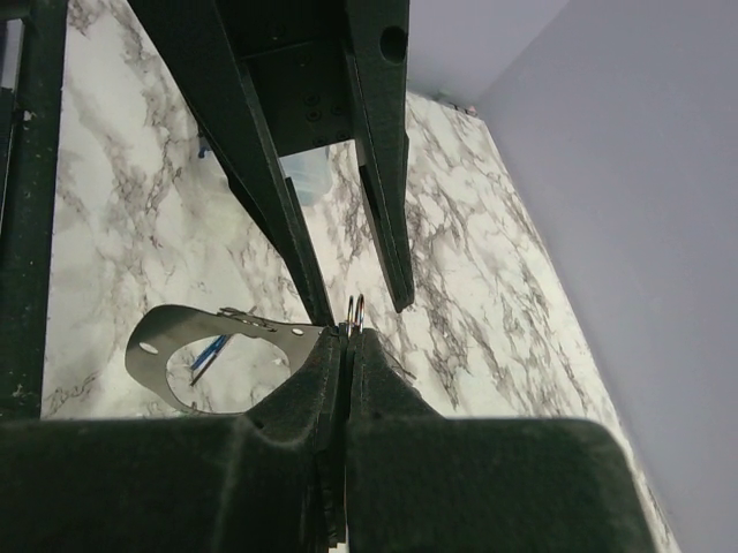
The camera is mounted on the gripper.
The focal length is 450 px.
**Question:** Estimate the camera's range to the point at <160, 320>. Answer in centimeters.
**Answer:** Approximately 18cm.

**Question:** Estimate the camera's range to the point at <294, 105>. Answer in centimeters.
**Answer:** Approximately 17cm.

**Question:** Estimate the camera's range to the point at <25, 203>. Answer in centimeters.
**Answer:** Approximately 36cm.

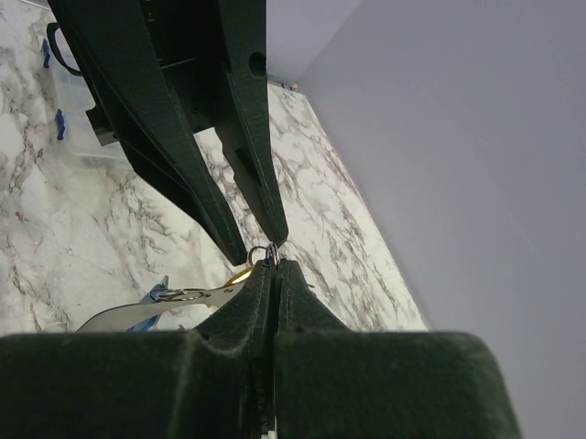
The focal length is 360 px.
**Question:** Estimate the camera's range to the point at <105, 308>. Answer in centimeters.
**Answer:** Approximately 36cm.

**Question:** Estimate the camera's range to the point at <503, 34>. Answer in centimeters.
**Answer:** Approximately 61cm.

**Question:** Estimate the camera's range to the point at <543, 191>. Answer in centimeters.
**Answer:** Approximately 58cm.

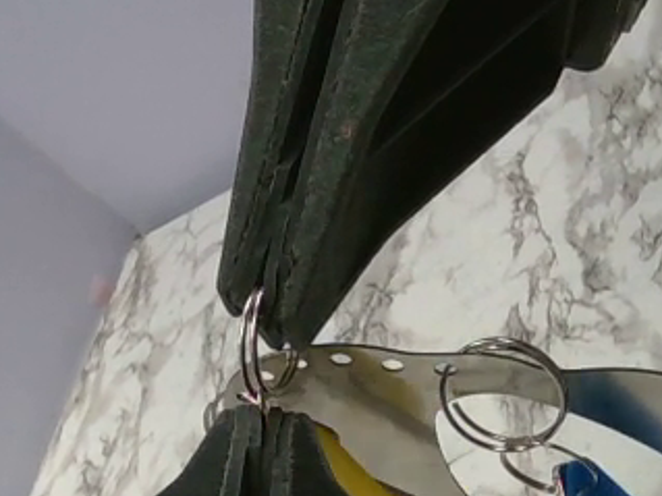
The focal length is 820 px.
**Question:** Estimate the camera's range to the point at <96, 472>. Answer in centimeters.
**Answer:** Approximately 69cm.

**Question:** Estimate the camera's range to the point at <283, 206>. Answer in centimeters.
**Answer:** Approximately 14cm.

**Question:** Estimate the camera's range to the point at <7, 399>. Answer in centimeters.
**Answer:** Approximately 77cm.

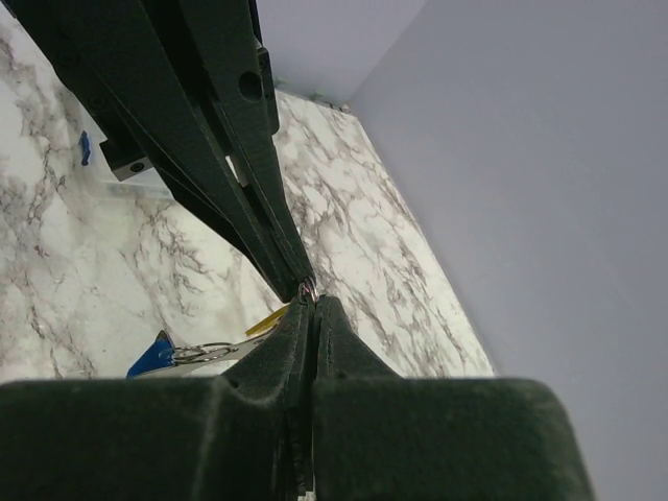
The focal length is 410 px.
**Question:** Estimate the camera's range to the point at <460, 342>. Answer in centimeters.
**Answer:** Approximately 69cm.

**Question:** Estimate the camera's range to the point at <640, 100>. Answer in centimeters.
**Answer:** Approximately 56cm.

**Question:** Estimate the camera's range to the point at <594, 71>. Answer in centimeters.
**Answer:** Approximately 60cm.

